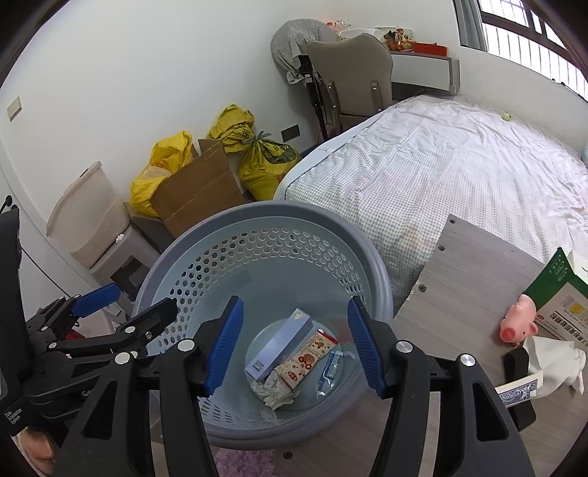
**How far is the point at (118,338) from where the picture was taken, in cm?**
About 8.8 centimetres.

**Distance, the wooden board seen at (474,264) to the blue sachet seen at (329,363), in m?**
About 0.292 metres.

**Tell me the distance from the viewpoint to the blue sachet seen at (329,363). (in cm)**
About 36.6 centimetres.

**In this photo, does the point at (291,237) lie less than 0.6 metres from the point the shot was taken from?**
Yes.

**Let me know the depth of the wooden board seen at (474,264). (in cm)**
About 18.0 centimetres.

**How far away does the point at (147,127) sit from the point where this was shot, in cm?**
About 80.9 centimetres.

